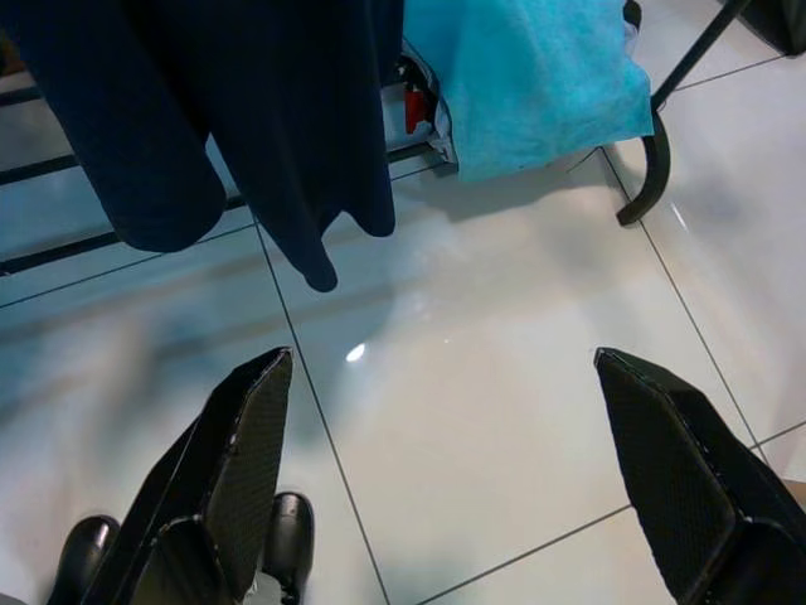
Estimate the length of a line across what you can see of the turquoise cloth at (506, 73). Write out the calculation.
Real span: about 24.7 cm
Opposite edges: (442, 92), (623, 39)
Apparent span = sqrt((623 - 442)^2 + (92 - 39)^2) = 189 px
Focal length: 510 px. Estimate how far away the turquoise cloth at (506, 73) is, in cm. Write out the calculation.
Distance from the camera = focal length * real span / apparent span = 510 * 24.7 / 189 = 66.7 cm
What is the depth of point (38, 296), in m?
0.73
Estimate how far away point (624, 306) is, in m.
0.81
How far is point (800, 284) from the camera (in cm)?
85.2
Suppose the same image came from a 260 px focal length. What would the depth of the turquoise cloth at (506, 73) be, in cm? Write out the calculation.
Distance from the camera = focal length * real span / apparent span = 260 * 24.7 / 189 = 34.0 cm
